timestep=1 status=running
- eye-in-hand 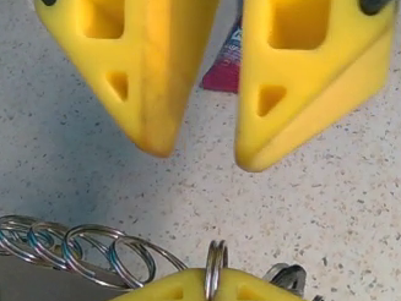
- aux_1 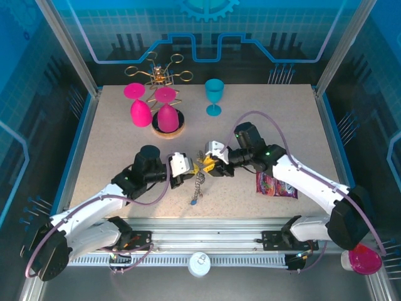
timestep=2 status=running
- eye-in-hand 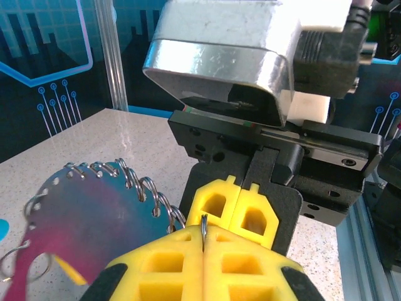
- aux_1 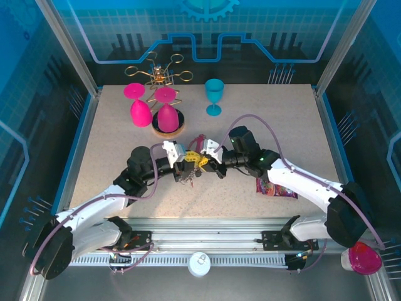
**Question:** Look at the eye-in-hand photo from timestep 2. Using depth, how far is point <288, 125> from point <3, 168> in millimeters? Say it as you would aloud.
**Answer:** six hundred thirty-nine millimetres

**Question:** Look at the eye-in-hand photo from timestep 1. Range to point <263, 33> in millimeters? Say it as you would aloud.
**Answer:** eighty-two millimetres

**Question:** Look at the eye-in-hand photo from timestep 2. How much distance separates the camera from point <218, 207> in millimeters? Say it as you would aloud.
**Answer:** one hundred fifteen millimetres

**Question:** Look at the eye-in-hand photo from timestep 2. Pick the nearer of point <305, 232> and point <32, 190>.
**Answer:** point <305, 232>

